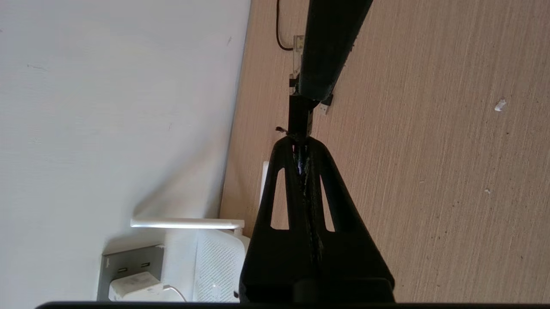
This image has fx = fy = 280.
range the surface at x=159, y=183 to the adapter at pixel x=133, y=285 - 14.4 centimetres.
the adapter at pixel x=133, y=285 depth from viewpoint - 37.6 centimetres.
the surface at x=233, y=112 to the wall socket at pixel x=129, y=264 depth separation - 9.5 centimetres.
